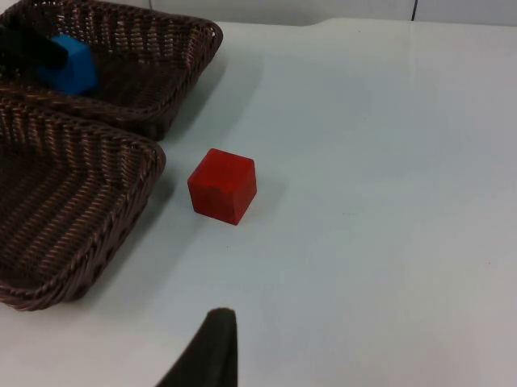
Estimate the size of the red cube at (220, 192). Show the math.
Actual size ~ 6.6 cm
Edge pixels: (212, 217), (233, 154)
Size in the image = sqrt((233 - 212)**2 + (217 - 154)**2) = 66 px
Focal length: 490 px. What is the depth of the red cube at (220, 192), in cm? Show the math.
Distance = focal length * actual size / size in the image = 490 * 6.6 / 66 = 49.0 cm
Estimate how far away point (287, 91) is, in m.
0.622
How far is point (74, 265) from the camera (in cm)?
39.1
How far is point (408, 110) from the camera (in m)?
0.588
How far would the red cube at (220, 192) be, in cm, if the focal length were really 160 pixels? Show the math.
Distance = focal length * actual size / size in the image = 160 * 6.6 / 66 = 16.0 cm
